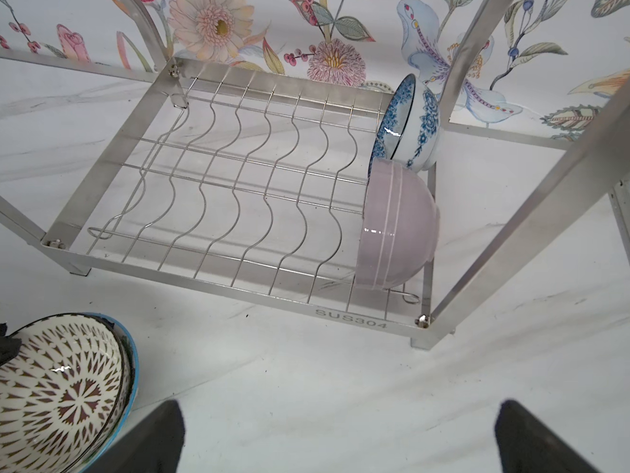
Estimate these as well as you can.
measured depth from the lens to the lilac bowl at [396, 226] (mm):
242
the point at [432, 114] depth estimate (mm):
309
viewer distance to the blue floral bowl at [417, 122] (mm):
300
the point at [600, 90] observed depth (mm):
424
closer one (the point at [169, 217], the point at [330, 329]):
point at [330, 329]
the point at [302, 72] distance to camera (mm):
516
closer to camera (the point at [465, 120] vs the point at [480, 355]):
point at [480, 355]
